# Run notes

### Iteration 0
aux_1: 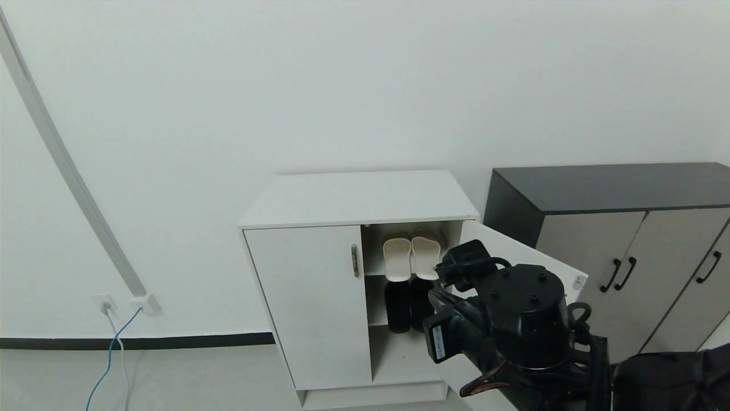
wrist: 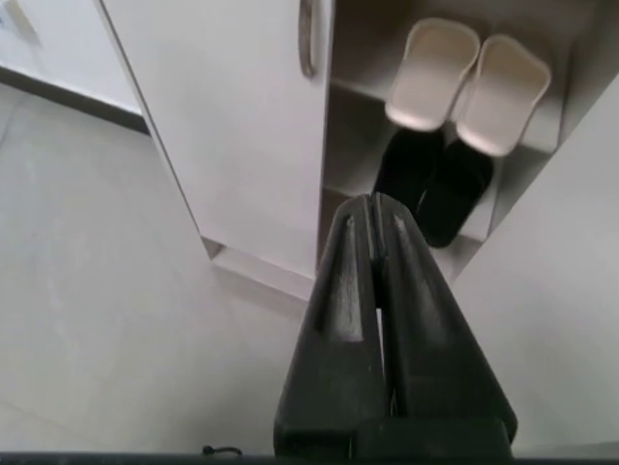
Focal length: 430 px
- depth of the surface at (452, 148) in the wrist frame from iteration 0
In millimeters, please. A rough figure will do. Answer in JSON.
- {"estimate_mm": 658}

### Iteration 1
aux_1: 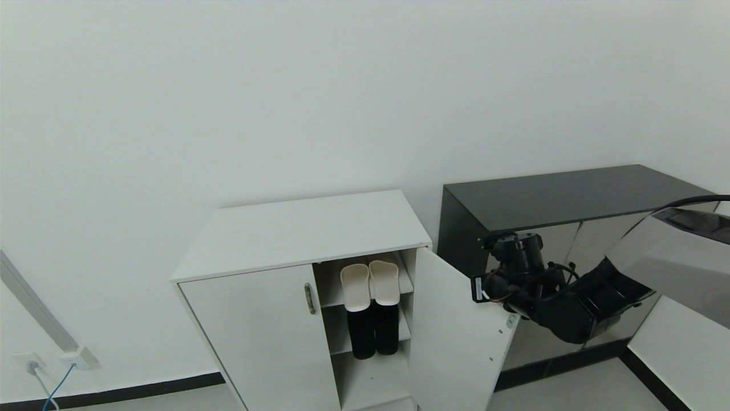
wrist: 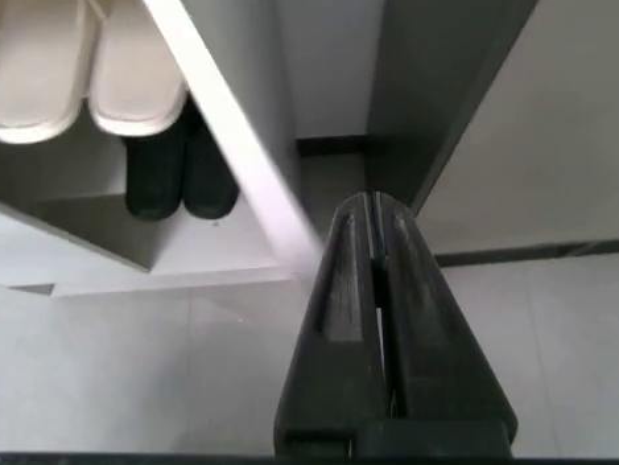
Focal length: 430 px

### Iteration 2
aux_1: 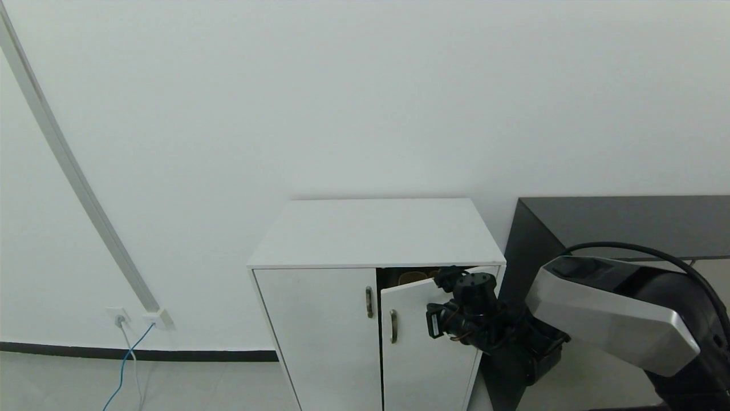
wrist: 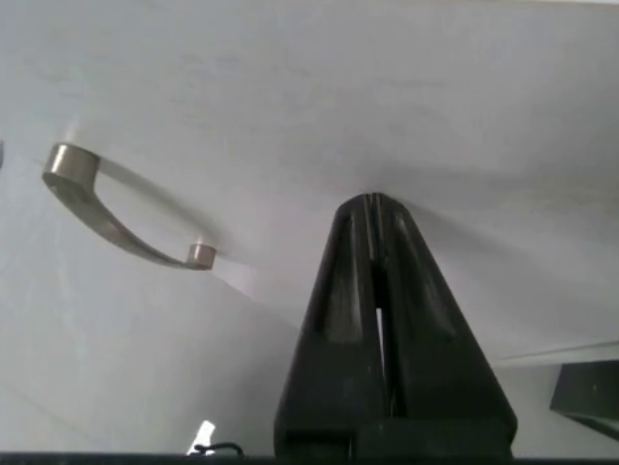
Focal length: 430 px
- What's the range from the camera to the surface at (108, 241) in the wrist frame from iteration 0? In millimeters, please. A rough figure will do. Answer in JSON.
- {"estimate_mm": 1122}
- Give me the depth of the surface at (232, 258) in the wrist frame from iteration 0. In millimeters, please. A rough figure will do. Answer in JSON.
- {"estimate_mm": 1093}
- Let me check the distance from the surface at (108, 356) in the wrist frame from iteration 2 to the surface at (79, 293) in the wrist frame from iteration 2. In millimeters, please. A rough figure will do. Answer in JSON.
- {"estimate_mm": 177}
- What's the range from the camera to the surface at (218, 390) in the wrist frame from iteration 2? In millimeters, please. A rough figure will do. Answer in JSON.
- {"estimate_mm": 978}
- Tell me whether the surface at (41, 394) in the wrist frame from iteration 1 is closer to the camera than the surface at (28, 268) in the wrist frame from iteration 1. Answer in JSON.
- {"estimate": false}
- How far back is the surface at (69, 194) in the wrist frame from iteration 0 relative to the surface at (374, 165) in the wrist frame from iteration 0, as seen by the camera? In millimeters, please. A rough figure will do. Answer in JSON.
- {"estimate_mm": 404}
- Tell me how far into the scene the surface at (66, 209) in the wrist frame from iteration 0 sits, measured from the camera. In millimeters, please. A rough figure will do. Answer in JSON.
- {"estimate_mm": 1149}
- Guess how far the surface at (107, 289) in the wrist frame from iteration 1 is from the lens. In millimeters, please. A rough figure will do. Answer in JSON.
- {"estimate_mm": 1070}
